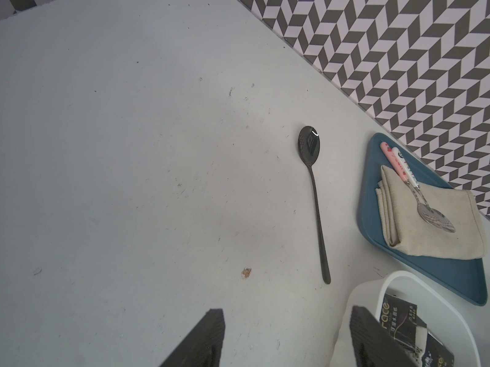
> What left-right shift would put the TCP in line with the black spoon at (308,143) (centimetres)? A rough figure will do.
Right: 5 cm
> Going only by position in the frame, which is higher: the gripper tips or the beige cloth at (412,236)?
The beige cloth at (412,236)
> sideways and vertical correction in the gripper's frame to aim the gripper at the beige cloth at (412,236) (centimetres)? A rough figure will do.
Right: 22 cm, then down: 12 cm
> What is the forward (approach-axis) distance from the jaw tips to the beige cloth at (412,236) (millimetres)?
198 mm
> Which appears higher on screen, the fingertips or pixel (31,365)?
The fingertips
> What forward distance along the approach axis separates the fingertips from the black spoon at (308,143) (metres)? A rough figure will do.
0.25 m
